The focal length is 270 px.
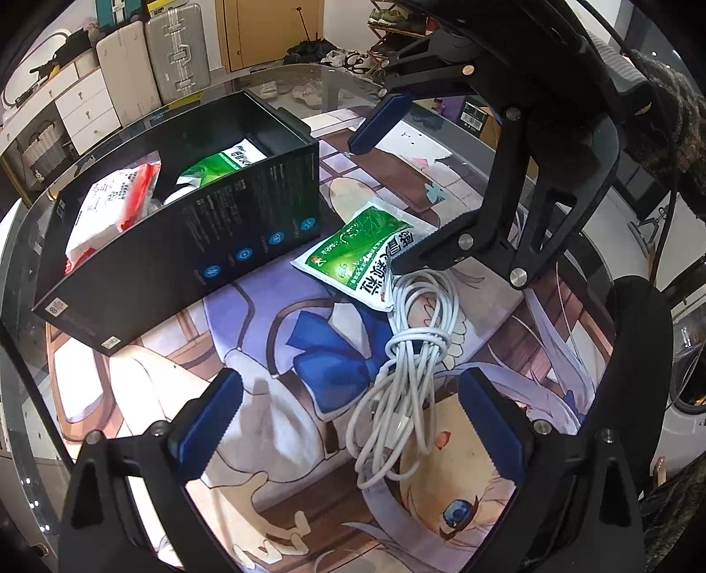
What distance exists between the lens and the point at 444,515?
104 millimetres

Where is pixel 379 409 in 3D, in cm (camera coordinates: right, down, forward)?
(1.2, 4.8, 10.4)

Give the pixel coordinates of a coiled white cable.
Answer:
(410, 365)

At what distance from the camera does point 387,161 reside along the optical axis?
0.764 feet

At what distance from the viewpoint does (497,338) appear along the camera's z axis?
15.7 centimetres

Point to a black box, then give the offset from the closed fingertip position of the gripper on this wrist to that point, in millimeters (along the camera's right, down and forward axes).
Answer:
(185,246), offset (-82, -58, -16)

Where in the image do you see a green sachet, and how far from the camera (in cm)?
[358, 260], 15.8 cm

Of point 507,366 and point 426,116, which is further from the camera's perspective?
point 426,116

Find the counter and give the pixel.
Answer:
(35, 246)

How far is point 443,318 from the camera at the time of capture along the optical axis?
0.143 metres

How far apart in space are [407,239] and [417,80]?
0.330 feet

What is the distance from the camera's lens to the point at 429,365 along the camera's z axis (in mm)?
120

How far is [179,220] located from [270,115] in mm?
91

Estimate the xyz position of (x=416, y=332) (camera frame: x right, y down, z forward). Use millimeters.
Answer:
(31, 19, 126)

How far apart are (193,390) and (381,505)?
0.395ft

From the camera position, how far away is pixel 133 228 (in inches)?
3.40

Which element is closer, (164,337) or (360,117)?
(164,337)

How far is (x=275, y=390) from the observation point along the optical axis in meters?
0.134

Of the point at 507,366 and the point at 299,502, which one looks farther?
the point at 507,366

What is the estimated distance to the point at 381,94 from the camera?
0.141 meters

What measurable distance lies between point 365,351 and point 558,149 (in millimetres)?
137
